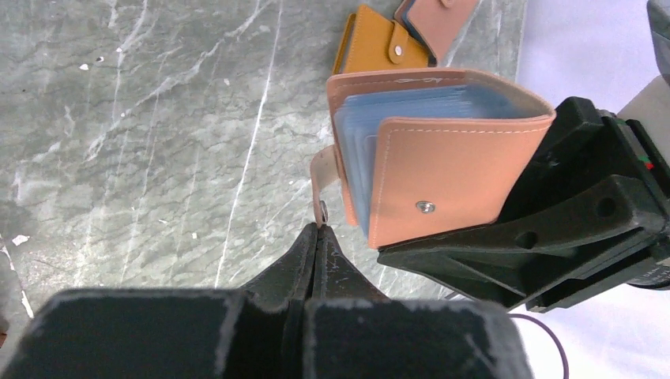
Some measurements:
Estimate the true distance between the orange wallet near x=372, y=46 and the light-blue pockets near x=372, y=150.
Roughly 22.0 centimetres.
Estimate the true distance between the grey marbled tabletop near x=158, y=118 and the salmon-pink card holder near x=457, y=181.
Roughly 21.9 centimetres.
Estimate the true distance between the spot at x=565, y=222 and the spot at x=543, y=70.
Roughly 47.4 centimetres.
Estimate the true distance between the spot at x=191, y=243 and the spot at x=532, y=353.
Roughly 68.9 centimetres.
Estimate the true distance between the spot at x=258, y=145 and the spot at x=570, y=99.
Roughly 22.9 centimetres.
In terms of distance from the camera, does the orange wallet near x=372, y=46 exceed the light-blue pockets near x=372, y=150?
Yes.
